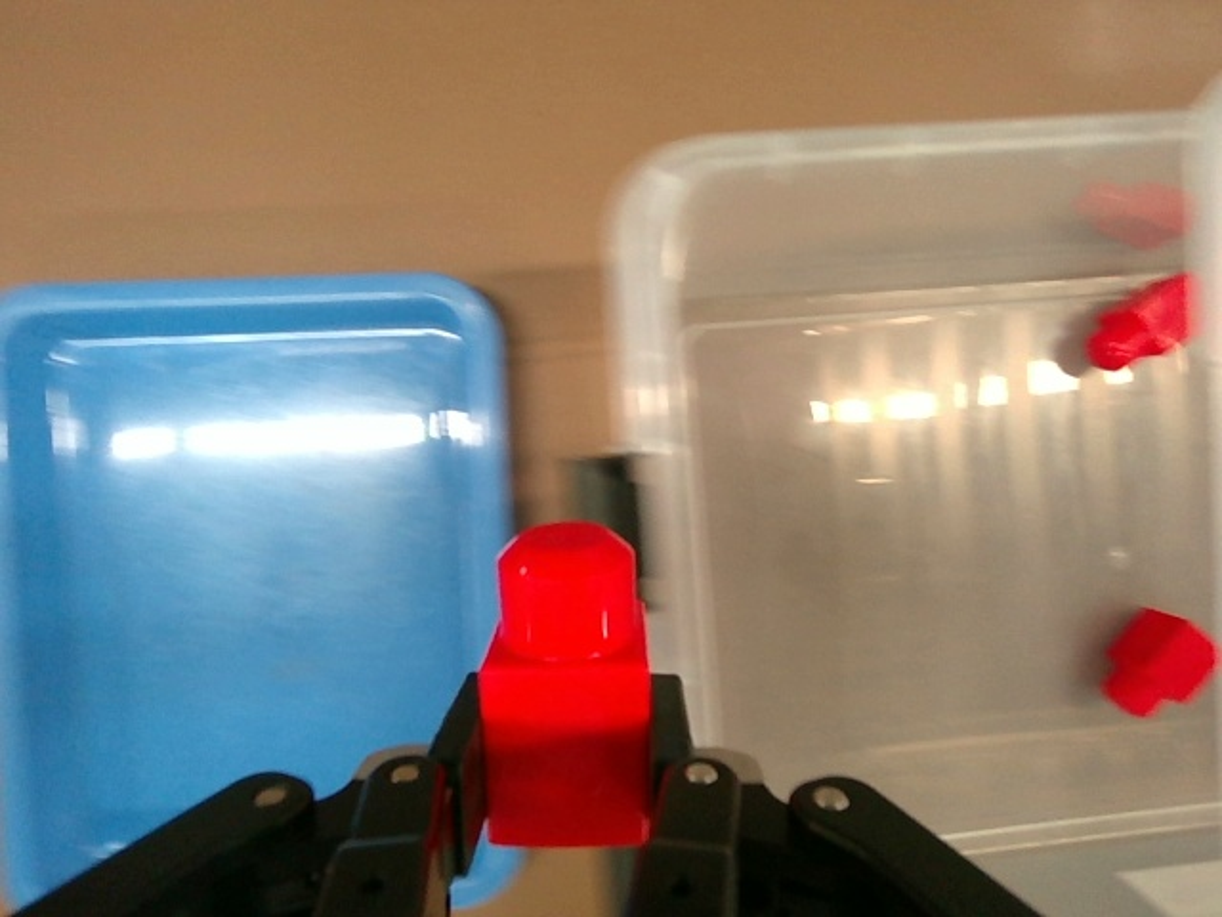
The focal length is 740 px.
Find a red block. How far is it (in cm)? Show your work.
Location: (566, 667)
Endpoints: (565, 522), (565, 845)
Size in pixels = 845 - 522 = 323 px
Physical size ≈ 5.9 cm
Distance = focal length · physical size / size in pixels = 740 · 5.9 / 323 = 13.5 cm
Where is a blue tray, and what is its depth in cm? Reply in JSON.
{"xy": [256, 505], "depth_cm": 39.8}
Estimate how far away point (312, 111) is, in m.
0.40
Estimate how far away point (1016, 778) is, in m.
0.43
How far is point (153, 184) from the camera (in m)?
0.39
